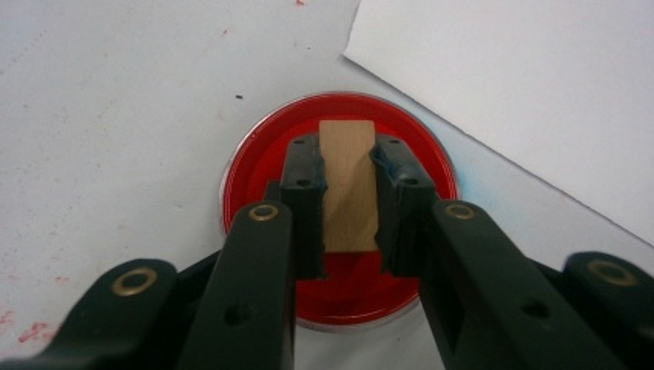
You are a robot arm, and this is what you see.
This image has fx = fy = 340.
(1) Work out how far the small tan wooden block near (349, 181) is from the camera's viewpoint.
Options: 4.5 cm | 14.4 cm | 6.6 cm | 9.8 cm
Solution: 9.8 cm
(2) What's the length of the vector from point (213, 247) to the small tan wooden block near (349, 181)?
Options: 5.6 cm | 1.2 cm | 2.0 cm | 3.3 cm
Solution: 5.6 cm
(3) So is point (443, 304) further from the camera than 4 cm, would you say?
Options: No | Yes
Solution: Yes
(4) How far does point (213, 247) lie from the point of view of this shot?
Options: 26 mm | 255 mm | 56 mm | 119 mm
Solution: 119 mm
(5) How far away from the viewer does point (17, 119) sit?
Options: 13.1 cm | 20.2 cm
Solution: 13.1 cm
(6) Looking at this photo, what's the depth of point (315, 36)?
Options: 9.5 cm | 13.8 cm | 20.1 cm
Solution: 13.8 cm
